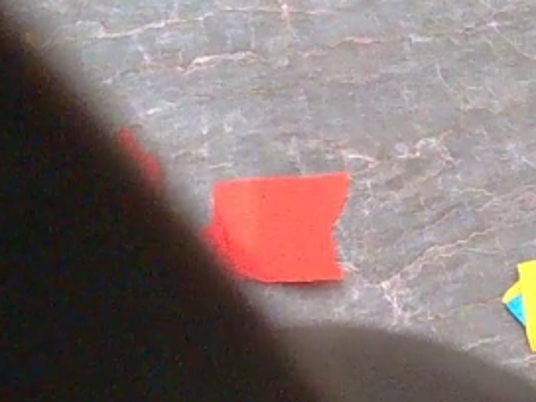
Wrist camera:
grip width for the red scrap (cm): 6.3
